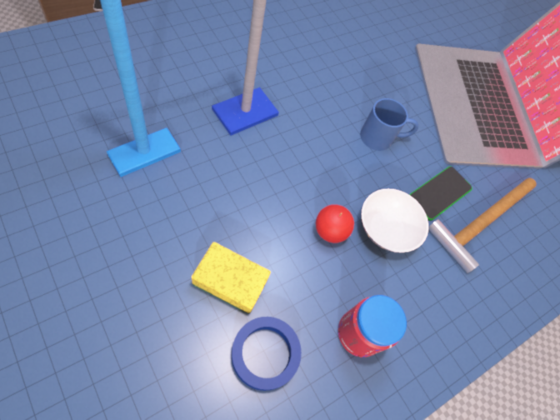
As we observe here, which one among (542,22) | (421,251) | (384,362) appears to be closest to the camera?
(384,362)

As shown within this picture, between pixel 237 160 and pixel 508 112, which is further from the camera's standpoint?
pixel 508 112

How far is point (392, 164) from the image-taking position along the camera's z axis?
2.878ft

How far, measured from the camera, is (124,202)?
745 millimetres

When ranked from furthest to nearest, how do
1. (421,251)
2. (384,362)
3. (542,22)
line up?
(542,22) → (421,251) → (384,362)

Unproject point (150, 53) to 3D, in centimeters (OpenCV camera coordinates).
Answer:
(-28.0, -33.7, 90.8)

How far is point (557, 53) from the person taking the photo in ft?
3.086

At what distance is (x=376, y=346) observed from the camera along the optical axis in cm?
60.8

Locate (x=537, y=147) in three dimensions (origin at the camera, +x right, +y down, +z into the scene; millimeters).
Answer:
(586, -142, 947)

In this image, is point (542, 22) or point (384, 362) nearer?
point (384, 362)

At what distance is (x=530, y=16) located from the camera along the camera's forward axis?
119.8 cm

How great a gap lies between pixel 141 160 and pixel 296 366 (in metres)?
0.451

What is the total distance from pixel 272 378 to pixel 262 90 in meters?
0.573

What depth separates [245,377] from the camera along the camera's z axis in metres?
0.624

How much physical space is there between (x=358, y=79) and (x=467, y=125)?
0.269m

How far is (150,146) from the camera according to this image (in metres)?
0.787

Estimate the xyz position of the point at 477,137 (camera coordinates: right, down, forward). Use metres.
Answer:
(0.445, -0.164, 0.935)

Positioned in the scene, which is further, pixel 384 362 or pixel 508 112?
pixel 508 112

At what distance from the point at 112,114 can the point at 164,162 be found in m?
0.150

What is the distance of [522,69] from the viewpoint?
1.013m

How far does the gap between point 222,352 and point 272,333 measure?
8.3 centimetres

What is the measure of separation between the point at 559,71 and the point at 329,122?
0.533 meters

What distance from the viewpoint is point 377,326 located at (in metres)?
0.604
